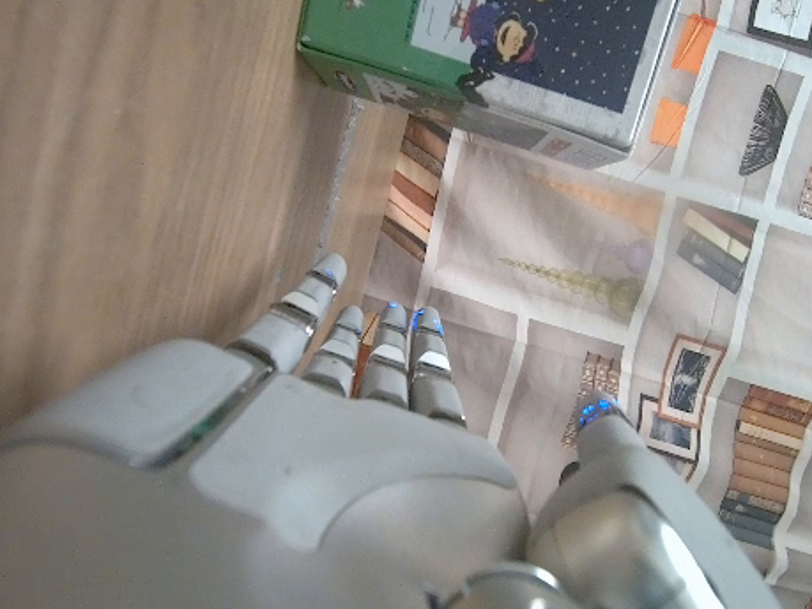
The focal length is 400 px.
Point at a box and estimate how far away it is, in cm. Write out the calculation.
Location: (515, 53)
Opposite edges: (315, 69), (655, 69)
Apparent size = 655 − 315 = 340 px
Actual size ≈ 15.2 cm
Depth = focal length × actual size / apparent size = 400 × 15.2 / 340 = 17.9 cm
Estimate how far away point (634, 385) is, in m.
0.57
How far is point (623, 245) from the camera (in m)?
0.55
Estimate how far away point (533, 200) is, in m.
0.55
